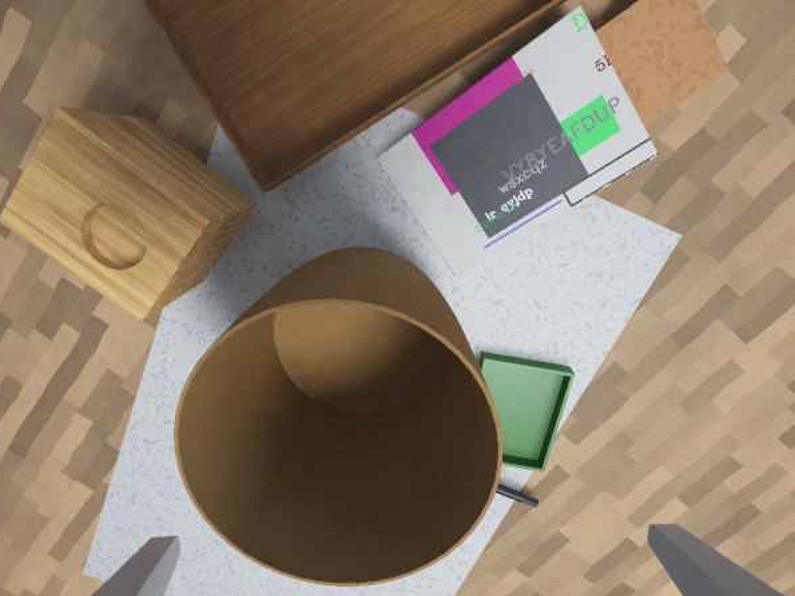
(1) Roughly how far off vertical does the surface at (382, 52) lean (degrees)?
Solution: Around 90°
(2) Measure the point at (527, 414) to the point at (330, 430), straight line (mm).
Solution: Around 115 millimetres
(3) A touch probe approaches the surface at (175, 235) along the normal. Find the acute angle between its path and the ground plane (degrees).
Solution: Around 90°
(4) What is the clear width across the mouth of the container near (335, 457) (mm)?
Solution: Around 108 millimetres
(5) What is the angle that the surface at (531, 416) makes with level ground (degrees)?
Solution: Around 0°
